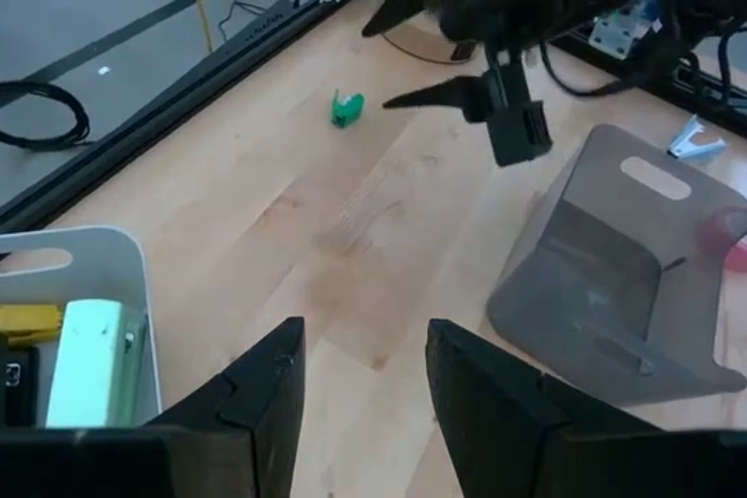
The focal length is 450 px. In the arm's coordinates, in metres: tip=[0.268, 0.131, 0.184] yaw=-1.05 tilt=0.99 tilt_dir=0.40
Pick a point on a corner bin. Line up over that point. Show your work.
Corner bin: pixel (42, 246)
Going straight down, the gripper lands at: (280, 474)
Gap right in the picture ≈ -0.139 m
Gap up in the picture ≈ 0.090 m
Picture right, in the arm's axes = (cos(yaw), sin(yaw)) = (cos(-1.05), sin(-1.05)) = (0.498, -0.867)
Picture up, in the arm's axes = (-sin(yaw), cos(yaw)) = (0.867, 0.498)
Move = gap right × picture right + gap up × picture up = -0.139 × (0.498, -0.867) + 0.090 × (0.867, 0.498) = (0.009, 0.165) m
Target = tip + move = (0.268, 0.131) + (0.009, 0.165) = (0.277, 0.296) m
Length of the move = √(0.009² + 0.165²) = 0.165 m
Lined up before moving (within 0.02 m)? 0.165 ≥ 0.02, so no
